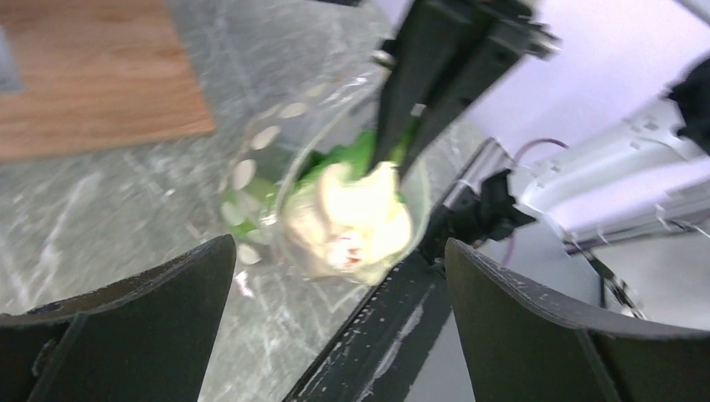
- whether the spot at (527, 126) is farther from the viewer than the spot at (254, 85)
Answer yes or no.
- Yes
- whether the spot at (221, 48) is farther from the viewer than the spot at (45, 54)
Answer yes or no.
- Yes
- whether the spot at (460, 95) is farther from the viewer than the spot at (668, 30)
Answer yes or no.
- No
- Give me the range from the camera to the spot at (437, 188).
- The scene depth at the spot at (437, 188) is 0.65m.
- Any idea how far the spot at (460, 95) is from the spot at (254, 85)?
- Between the spot at (460, 95) and the spot at (254, 85), the distance is 0.39m.
- Calculate the distance from the spot at (221, 48) to the spot at (668, 30).
- A straight line from the spot at (221, 48) to the spot at (668, 30) would be 0.67m long.
